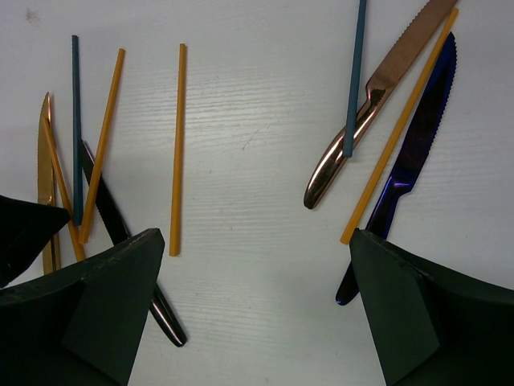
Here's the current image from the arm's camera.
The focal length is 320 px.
Q: Turning the photo upside down by spinning it 180 degrees, on which side would the blue stick located at x=355, y=72 appear, left or right? Return JSON.
A: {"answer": "left"}
Q: If a marble started at the dark blue knife located at x=409, y=153 and rolled straight toward the left edge of the photo, would it cross the photo's centre line? Return JSON.
A: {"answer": "yes"}
Q: Stitching this image onto the right end of a panorama, would the copper knife located at x=377, y=80 sit nearer the stitch line than the far edge? Return JSON.
A: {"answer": "no"}
Q: Suppose the lone orange stick located at x=178, y=145 is centered in the frame; which way should the camera turn to center the blue stick located at x=355, y=72 instead, right or left? Return JSON.
A: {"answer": "right"}
Q: Is the list [the lone orange stick located at x=178, y=145, the copper knife located at x=377, y=80] already sorted by image x from smallest to largest, with x growing rightward? Return JSON.
A: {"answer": "yes"}
